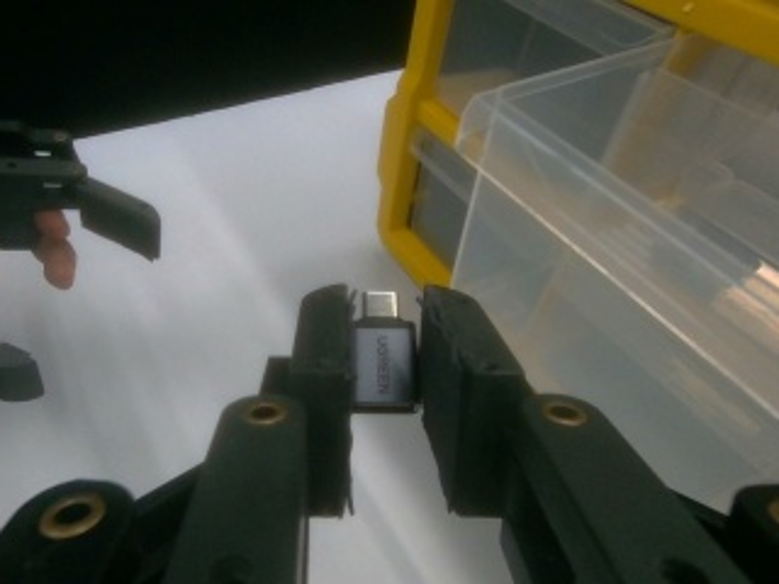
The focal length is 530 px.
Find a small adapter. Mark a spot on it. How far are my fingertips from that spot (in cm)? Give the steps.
Where the fingertips would meet: at (379, 322), depth ≈ 11.2 cm
Small adapter: at (383, 334), depth ≈ 9.0 cm
Forward = object depth − fingertip depth = 9.0 − 11.2 = -2.2 cm
Right of the fingertips ≈ -0.1 cm
Down from the fingertips ≈ 0.1 cm
Total distance = √(forward² + right² + down²) = √((-2.2)² + (-0.1)² + 0.1²) = 2.2 cm
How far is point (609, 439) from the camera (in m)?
0.06
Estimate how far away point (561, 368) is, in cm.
16.9
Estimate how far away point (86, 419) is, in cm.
28.4
